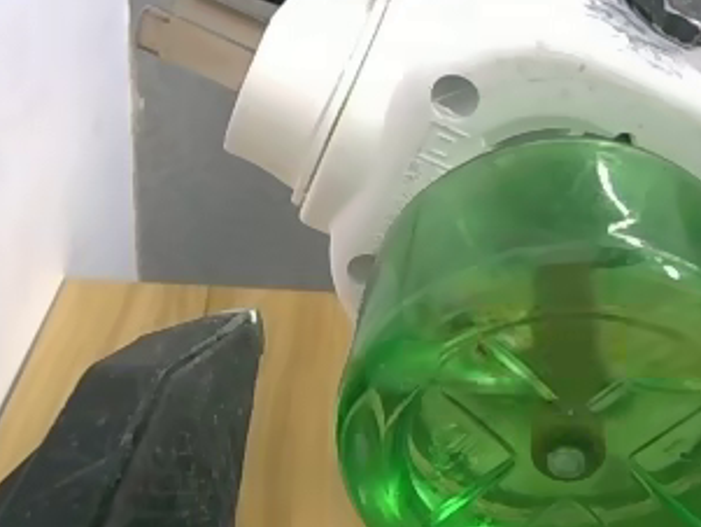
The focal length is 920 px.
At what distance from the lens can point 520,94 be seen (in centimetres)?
11.3

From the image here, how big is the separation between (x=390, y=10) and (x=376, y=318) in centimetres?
5.4

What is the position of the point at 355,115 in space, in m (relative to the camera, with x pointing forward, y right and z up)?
(0.120, 0.001, 0.019)

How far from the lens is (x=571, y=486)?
0.290 ft

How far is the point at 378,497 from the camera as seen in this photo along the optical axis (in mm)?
88

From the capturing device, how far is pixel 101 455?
0.070m

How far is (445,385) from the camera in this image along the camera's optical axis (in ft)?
0.273

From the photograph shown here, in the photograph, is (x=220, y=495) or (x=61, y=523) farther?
(x=220, y=495)

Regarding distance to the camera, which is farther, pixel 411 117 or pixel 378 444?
pixel 411 117

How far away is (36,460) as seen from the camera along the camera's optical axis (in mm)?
72

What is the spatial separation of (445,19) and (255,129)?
30 millimetres

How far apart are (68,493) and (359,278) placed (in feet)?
0.215

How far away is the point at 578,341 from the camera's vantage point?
9.0 centimetres

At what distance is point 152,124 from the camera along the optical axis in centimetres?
72.8

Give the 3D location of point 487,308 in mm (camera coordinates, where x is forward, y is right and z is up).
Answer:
(90, 14, -4)

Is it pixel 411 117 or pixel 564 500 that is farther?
pixel 411 117

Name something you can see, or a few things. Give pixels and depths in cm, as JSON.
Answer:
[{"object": "bottle", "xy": [569, 406], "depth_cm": 8.5}]

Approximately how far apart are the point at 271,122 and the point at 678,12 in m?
0.058
